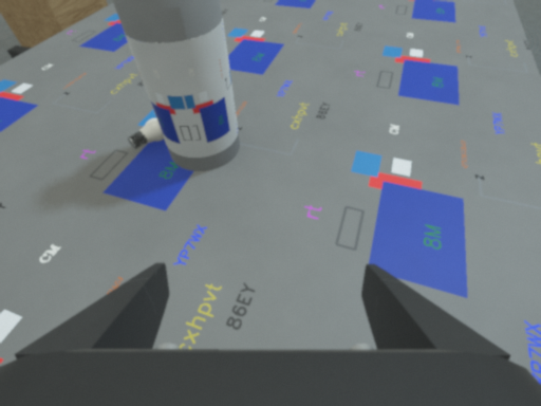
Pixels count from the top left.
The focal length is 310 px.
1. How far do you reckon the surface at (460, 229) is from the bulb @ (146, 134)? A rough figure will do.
25 cm
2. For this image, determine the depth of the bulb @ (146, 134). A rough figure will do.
26 cm
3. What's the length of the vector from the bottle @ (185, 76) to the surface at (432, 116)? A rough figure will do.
22 cm
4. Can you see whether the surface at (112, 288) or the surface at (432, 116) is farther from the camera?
the surface at (432, 116)
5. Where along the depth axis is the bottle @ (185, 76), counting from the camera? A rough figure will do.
19 cm
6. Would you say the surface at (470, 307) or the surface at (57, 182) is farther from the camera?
the surface at (57, 182)
